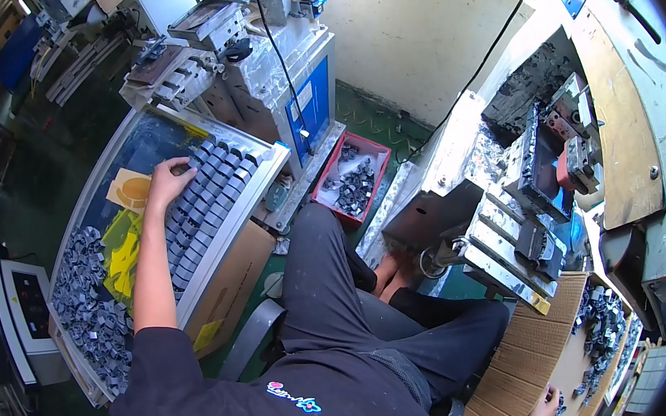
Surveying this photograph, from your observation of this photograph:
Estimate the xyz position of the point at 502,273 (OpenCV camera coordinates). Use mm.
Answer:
(231, 89, 281)

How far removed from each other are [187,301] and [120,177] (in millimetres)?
437

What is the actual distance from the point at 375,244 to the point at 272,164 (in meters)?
0.655

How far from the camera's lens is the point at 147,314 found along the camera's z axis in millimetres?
294

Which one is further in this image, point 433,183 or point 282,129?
point 282,129

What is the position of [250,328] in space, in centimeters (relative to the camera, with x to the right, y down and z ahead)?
(-17.2, 25.8, 47.5)

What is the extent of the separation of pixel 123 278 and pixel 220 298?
1.059 feet

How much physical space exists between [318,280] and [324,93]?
671mm

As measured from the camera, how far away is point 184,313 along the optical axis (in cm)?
43.6

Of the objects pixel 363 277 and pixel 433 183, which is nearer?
pixel 433 183

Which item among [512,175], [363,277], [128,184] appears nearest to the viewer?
[512,175]

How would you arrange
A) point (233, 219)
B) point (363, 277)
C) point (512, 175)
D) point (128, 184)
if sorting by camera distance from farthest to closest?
point (363, 277) → point (128, 184) → point (233, 219) → point (512, 175)

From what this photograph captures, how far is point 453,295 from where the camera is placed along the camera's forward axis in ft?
3.531

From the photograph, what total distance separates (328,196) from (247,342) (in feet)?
2.466

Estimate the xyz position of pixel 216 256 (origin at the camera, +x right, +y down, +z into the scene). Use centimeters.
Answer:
(-23.4, 9.9, 46.9)

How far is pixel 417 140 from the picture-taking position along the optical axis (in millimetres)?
1355

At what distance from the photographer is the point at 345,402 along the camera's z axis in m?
0.221

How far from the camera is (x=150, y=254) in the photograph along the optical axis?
0.348m

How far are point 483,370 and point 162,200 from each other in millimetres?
861

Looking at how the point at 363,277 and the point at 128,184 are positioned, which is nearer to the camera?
the point at 128,184

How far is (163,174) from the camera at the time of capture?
0.413 m

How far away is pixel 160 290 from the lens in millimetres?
330

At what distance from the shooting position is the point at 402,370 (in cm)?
40.4
